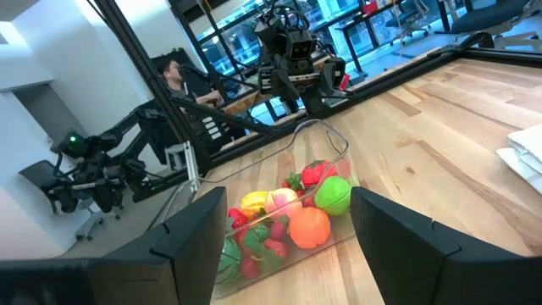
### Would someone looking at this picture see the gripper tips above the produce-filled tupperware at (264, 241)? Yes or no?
Yes.

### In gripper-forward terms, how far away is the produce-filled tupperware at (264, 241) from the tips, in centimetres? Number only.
16.2

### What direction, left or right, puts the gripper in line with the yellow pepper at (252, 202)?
left

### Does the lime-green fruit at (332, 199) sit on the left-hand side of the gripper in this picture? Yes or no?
No.

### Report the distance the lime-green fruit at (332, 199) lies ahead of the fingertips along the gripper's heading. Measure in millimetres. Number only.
171

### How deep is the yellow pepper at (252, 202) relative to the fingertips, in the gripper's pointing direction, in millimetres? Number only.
228

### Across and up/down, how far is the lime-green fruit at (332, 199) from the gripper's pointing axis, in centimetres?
5.9 right, 10.1 down

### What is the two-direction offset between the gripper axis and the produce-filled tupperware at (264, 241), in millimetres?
16 left, 151 down

